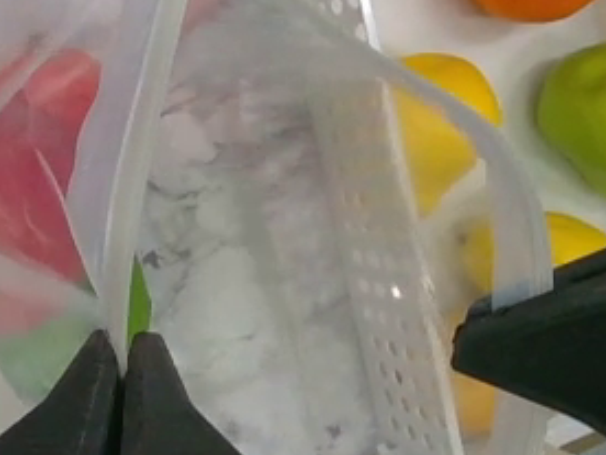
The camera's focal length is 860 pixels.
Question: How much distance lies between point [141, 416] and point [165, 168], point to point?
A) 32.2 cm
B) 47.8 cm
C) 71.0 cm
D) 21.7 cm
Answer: A

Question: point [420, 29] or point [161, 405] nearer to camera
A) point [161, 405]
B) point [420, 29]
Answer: A

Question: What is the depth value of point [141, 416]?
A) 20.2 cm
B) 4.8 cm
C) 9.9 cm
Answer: C

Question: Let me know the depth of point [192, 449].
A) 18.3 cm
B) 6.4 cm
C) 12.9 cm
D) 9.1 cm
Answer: D

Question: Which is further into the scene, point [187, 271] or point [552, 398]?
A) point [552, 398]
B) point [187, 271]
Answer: B

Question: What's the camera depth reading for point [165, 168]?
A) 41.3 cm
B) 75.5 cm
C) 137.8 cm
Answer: A

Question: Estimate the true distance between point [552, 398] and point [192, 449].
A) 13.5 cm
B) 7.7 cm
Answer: A

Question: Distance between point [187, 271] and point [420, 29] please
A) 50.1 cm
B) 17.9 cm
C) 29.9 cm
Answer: B

